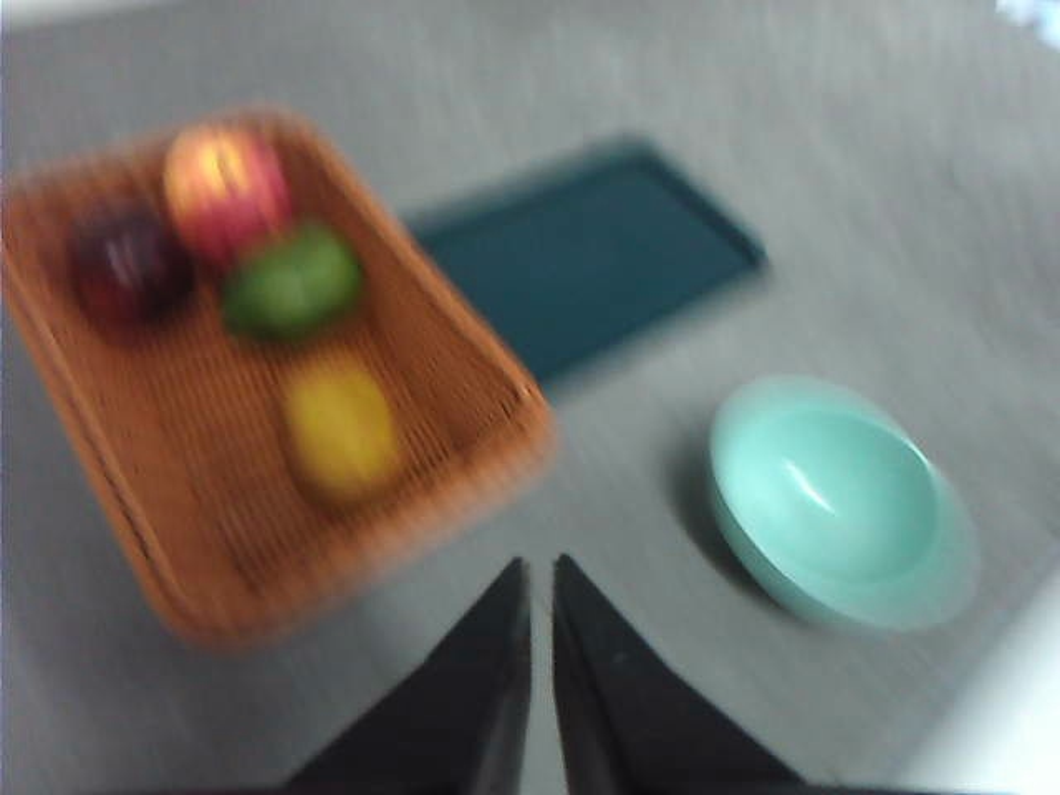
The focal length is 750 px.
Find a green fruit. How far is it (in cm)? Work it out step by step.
Location: (300, 282)
Edges: (225, 324), (354, 252)
Span in pixels = √((354 − 225)² + (324 − 252)²) = 148 px
True span ≈ 8.2 cm
Depth = focal length × true span ÷ span in pixels = 750 × 8.2 ÷ 148 = 41.6 cm
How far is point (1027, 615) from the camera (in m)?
0.418
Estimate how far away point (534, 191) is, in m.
0.577
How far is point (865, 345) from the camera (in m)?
0.529
